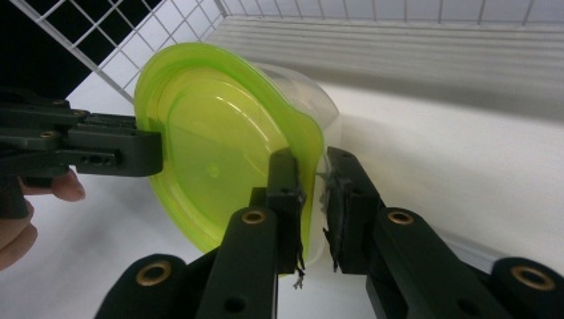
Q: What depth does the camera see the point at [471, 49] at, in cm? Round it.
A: approximately 20 cm
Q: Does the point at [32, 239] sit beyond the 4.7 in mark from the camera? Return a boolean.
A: true
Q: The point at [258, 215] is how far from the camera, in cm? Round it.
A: approximately 7 cm
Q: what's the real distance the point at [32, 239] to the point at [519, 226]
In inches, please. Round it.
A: approximately 11 in
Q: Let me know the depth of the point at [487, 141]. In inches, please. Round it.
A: approximately 6 in
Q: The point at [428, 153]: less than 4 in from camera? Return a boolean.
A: false
